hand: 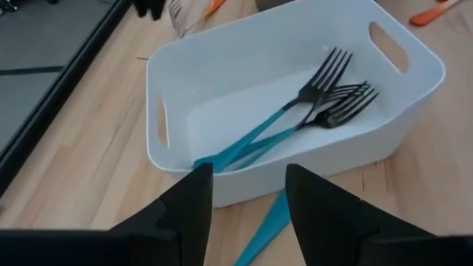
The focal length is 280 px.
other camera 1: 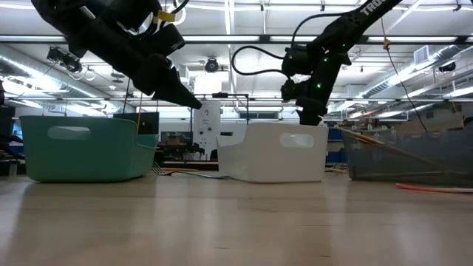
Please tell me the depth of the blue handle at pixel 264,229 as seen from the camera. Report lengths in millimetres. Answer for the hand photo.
~217mm
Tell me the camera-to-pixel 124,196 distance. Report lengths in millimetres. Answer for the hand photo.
~263mm
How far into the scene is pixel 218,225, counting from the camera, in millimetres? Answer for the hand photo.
~227mm
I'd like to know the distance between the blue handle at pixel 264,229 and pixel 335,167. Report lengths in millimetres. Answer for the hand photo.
~72mm
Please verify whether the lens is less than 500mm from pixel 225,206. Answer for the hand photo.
Yes
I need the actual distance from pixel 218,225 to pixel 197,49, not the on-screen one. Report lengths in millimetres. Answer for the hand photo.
~159mm
